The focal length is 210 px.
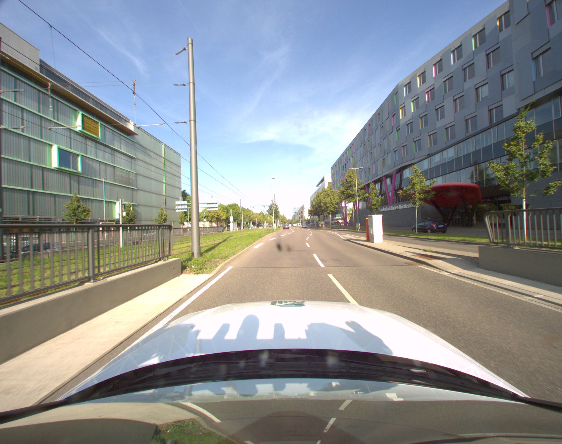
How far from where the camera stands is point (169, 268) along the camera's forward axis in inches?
224

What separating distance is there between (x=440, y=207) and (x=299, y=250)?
35.2m

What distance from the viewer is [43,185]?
30.2 m

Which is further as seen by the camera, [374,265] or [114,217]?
[114,217]

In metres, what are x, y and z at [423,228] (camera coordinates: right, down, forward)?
(15.13, 0.84, 22.92)

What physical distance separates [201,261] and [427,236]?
58.7ft

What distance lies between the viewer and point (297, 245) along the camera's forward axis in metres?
14.1

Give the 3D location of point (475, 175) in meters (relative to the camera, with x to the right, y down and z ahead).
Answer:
(26.54, -6.24, 29.24)

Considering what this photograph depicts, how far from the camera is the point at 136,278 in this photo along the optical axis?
14.6 ft

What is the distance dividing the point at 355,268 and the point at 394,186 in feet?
146

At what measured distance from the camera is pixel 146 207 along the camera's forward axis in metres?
51.8

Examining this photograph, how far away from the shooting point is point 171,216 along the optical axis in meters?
64.0

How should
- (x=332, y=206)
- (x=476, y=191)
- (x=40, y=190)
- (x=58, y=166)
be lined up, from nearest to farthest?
(x=476, y=191) → (x=40, y=190) → (x=58, y=166) → (x=332, y=206)

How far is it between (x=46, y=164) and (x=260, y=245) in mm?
38227

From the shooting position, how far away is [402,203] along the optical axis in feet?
137

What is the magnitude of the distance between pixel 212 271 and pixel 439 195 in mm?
32731

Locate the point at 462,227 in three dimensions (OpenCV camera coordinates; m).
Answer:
(22.58, 0.90, 26.79)

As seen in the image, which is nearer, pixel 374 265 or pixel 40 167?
pixel 374 265

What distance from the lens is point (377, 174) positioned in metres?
51.7

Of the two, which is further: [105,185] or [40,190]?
[105,185]

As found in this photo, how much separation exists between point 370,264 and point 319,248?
15.1 ft

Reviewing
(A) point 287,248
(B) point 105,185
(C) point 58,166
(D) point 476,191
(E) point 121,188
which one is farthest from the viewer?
(E) point 121,188

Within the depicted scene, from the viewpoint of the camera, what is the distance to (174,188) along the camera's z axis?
66.4 m
